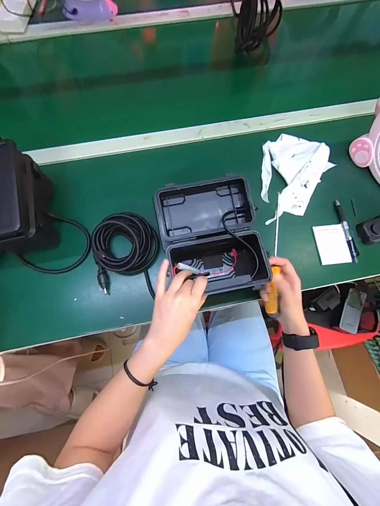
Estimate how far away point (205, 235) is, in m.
0.393
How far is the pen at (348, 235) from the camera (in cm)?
49.4
